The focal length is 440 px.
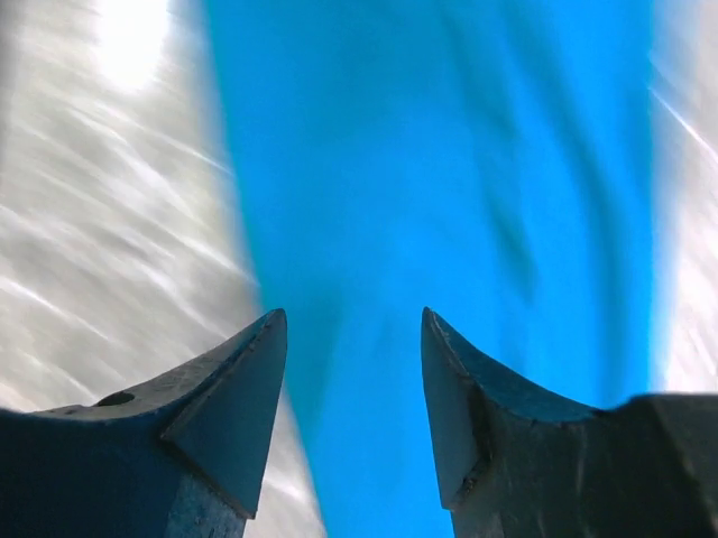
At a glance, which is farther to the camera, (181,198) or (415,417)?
(415,417)

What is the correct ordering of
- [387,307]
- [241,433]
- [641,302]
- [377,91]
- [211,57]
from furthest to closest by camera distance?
1. [641,302]
2. [387,307]
3. [377,91]
4. [211,57]
5. [241,433]

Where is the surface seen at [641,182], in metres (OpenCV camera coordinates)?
(0.157, -0.049, 0.251)

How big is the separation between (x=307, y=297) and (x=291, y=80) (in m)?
0.098

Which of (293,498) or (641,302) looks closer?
(293,498)

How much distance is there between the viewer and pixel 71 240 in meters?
0.178

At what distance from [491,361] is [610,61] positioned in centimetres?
20.4

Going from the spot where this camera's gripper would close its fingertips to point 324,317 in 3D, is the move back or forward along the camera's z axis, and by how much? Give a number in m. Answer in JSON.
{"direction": "forward", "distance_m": 0.069}

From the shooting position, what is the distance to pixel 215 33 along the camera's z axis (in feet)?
0.568

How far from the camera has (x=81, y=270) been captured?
0.597 feet

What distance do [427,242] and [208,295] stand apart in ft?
0.356

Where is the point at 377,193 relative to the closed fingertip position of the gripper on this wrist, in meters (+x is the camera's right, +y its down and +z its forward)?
(0.010, -0.053, 0.059)

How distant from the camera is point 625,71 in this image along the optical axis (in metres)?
0.229

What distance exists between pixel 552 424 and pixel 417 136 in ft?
0.596

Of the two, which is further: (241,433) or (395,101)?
(395,101)

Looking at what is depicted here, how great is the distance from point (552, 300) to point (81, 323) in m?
0.240

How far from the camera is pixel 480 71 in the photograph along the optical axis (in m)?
0.208

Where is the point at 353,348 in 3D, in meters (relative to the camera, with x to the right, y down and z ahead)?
(-0.007, 0.042, 0.227)

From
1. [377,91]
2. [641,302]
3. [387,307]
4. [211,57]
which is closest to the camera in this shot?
[211,57]

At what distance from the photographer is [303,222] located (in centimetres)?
20.2

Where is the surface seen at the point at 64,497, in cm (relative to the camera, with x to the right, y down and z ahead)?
(-3.3, 2.5, 4.8)

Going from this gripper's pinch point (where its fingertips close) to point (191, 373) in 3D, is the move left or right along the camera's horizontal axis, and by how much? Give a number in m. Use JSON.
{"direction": "left", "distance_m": 0.031}

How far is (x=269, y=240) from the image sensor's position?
0.201 metres

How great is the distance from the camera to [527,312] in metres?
0.253

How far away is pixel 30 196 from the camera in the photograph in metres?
0.170

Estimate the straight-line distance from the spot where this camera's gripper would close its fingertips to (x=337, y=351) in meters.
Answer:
0.080

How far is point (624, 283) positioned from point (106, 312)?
0.920 feet
